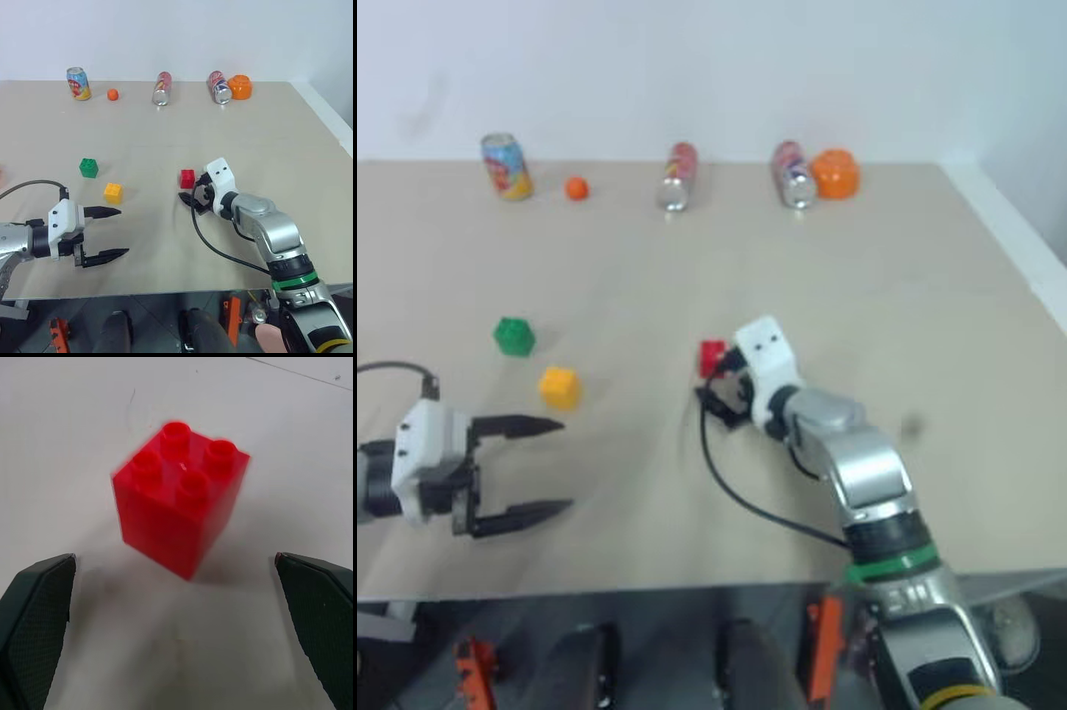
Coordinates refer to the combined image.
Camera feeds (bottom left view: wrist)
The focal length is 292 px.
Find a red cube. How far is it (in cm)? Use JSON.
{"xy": [178, 508], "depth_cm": 8.0}
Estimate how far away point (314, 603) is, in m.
0.08
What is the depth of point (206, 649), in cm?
9.1
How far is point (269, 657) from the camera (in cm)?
8.9
